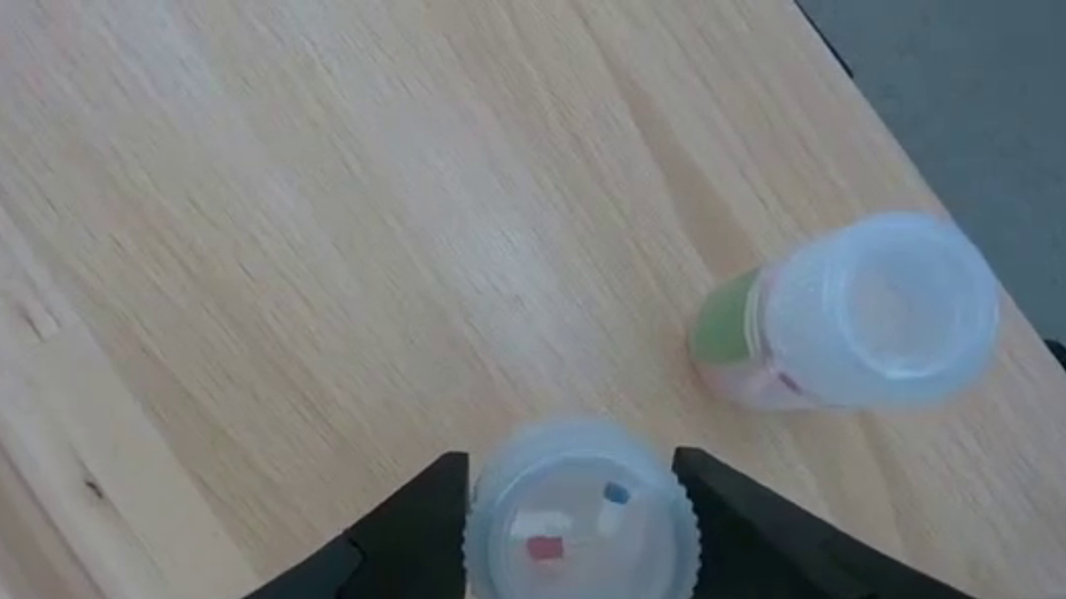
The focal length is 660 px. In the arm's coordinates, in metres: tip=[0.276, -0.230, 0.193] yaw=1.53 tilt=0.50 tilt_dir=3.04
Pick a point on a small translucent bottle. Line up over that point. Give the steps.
Small translucent bottle: at (579, 545)
Going straight down, the gripper lands at: (567, 479)
Gap right in the image ≈ -0.001 m
Gap up in the image ≈ -0.008 m
Image right, in the arm's axes = (cos(yaw), sin(yaw)) = (cos(1.53), sin(1.53)) = (0.041, 0.999)
Image up, in the arm's axes = (-sin(yaw), cos(yaw)) = (-0.999, 0.041)
Move = gap right × image right + gap up × image up = -0.001 × (0.041, 0.999) + (-0.008) × (-0.999, 0.041) = (0.008, -0.001) m
Target = tip + move = (0.276, -0.230) + (0.008, -0.001) = (0.284, -0.231) m
Length of the move = √(0.008² + (-0.001)²) = 0.008 m
Lined up before moving (within 0.02 m)? 0.008 < 0.02, so yes
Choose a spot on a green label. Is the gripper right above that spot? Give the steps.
Green label: at (725, 322)
Going straight down, the gripper lands at: (567, 479)
Gap right in the image ≈ 0.038 m
Gap up in the image ≈ 0.033 m
Image right, in the arm's axes = (cos(yaw), sin(yaw)) = (cos(1.53), sin(1.53)) = (0.041, 0.999)
Image up, in the arm's axes = (-sin(yaw), cos(yaw)) = (-0.999, 0.041)
Move = gap right × image right + gap up × image up = 0.038 × (0.041, 0.999) + 0.033 × (-0.999, 0.041) = (-0.031, 0.039) m
Target = tip + move = (0.276, -0.230) + (-0.031, 0.039) = (0.245, -0.191) m
Length of the move = √((-0.031)² + 0.039²) = 0.050 m
Lined up (within 0.02 m)? 0.050 ≥ 0.02, so no
